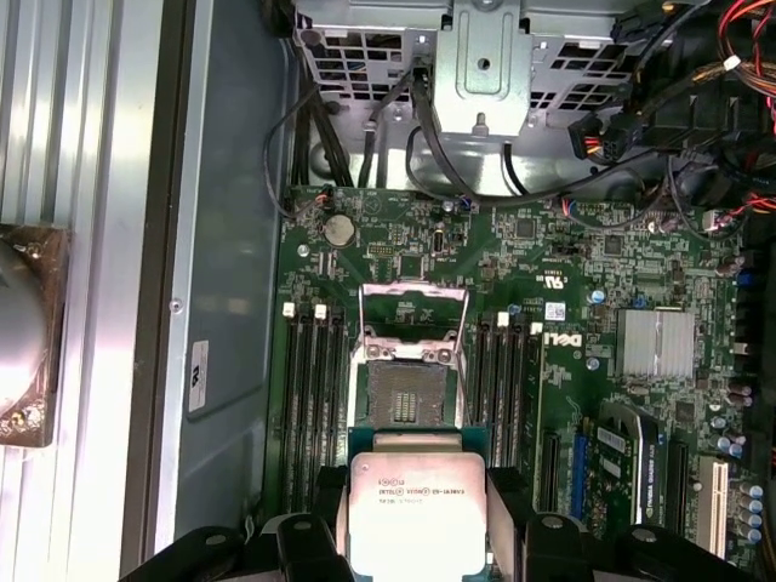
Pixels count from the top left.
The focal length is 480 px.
the finned heatsink @ 655,341 est. width ... 4.6 centimeters.
the finned heatsink @ 655,341 depth ... 30.2 centimeters.
